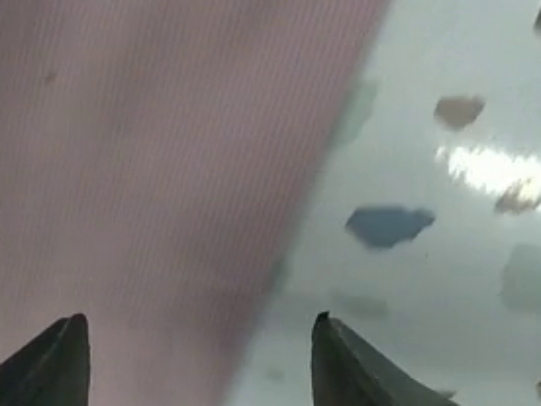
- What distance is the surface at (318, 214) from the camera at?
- 185 mm
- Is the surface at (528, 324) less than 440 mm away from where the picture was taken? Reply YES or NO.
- YES
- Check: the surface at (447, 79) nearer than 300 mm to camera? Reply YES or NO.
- YES
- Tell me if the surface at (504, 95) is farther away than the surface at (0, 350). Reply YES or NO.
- NO
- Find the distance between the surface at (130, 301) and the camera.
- 196 mm
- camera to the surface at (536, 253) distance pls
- 184 mm
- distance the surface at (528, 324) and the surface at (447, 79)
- 63 mm
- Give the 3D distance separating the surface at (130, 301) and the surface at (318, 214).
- 53 mm
